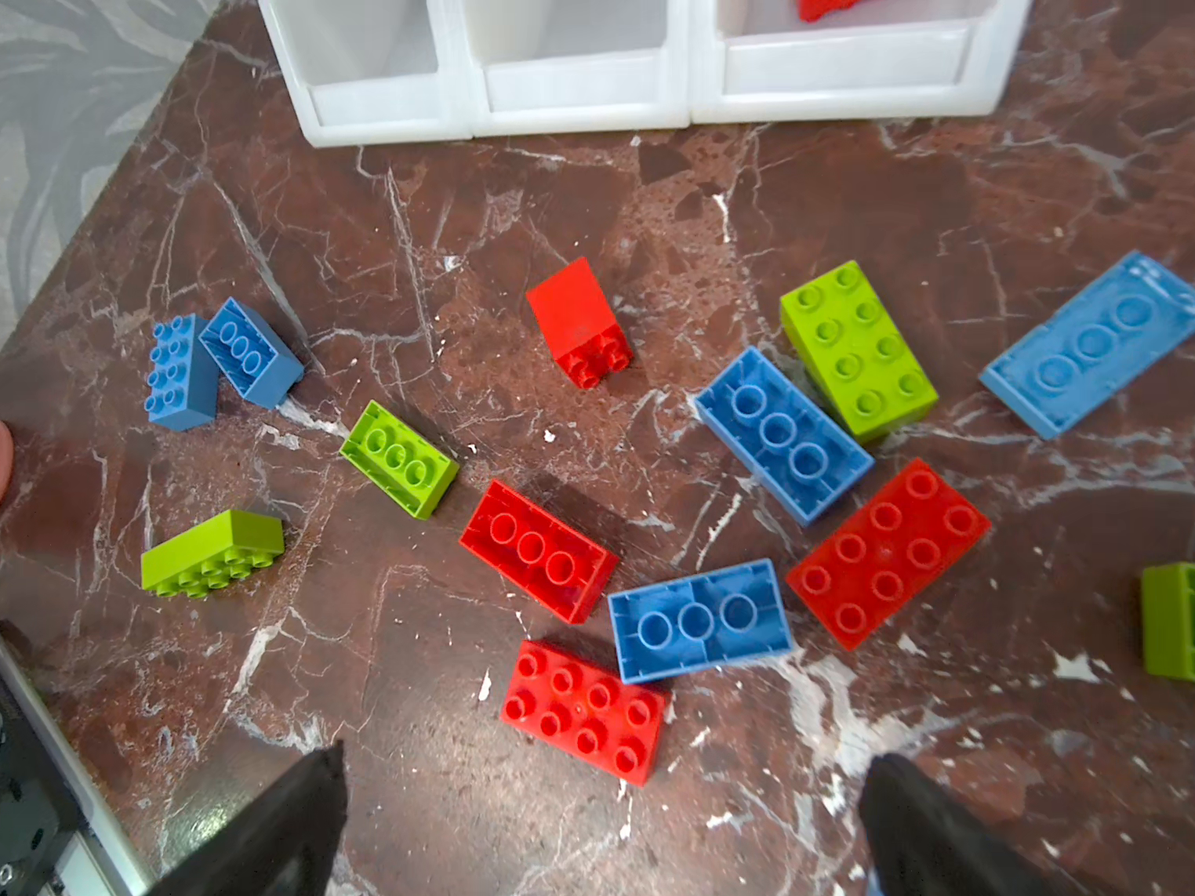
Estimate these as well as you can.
Which side of the photo is the green brick at (869, 377) not on, right or left? left
In a frame centered on the blue brick at (1135, 311) with image x pointing right, is the x coordinate of the glossy red lego at (906, 537) positive or negative? negative
The arm nudges the green brick at (869, 377) directly toward the blue brick at (1135, 311). In which image direction does the green brick at (869, 377) move, right or left? right
Is there more horizontal room between the glossy red lego at (906, 537) and the right edge of the photo than between it and the left edge? no
